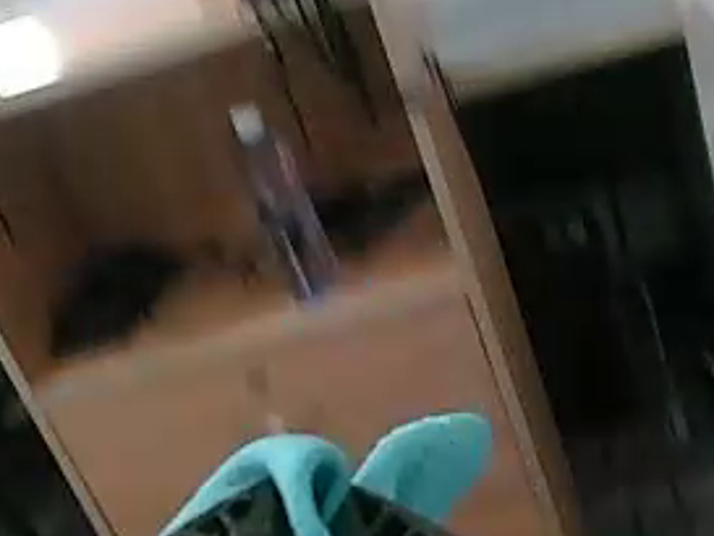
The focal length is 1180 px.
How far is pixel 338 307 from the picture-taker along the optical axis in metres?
1.070

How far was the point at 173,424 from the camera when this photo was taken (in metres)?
1.149

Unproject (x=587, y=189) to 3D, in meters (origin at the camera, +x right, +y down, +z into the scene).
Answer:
(0.276, -0.094, 1.416)

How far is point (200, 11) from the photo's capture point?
1.107 meters

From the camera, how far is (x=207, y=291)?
47.19 inches

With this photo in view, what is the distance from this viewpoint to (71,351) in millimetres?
1198

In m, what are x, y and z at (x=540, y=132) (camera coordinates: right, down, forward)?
(0.215, -0.159, 1.388)

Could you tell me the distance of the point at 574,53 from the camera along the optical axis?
3.993 ft

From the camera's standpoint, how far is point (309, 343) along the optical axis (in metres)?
1.089

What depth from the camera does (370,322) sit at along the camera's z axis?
107.1 centimetres

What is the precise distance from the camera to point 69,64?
1.094 meters

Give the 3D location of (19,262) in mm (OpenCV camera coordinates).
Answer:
(-335, -5, 1192)
